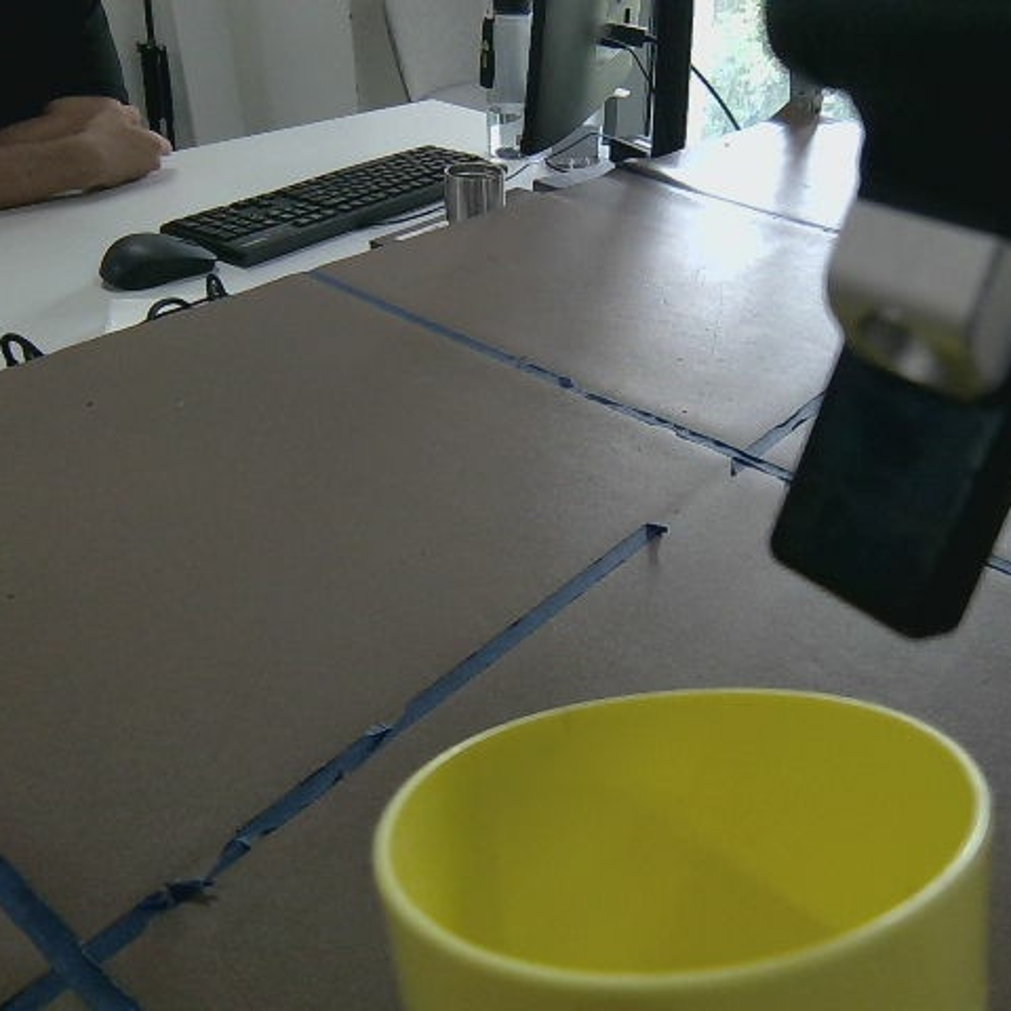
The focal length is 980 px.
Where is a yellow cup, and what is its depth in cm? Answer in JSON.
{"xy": [685, 864], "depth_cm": 16.4}
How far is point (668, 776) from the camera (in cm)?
16.6
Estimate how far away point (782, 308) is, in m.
0.75
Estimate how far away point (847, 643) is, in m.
0.44
